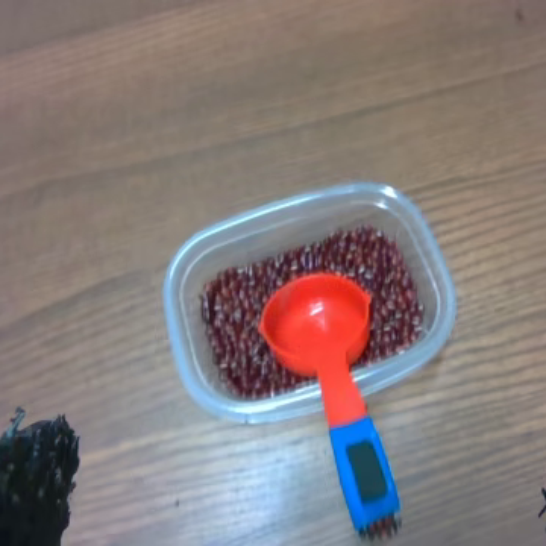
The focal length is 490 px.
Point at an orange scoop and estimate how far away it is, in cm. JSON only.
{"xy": [316, 310], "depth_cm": 31.3}
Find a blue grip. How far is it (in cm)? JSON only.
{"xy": [366, 480], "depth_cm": 21.6}
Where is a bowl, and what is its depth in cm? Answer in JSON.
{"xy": [291, 222], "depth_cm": 30.5}
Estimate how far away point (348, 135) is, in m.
0.402
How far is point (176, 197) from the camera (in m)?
0.388
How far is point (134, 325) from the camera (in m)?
0.351
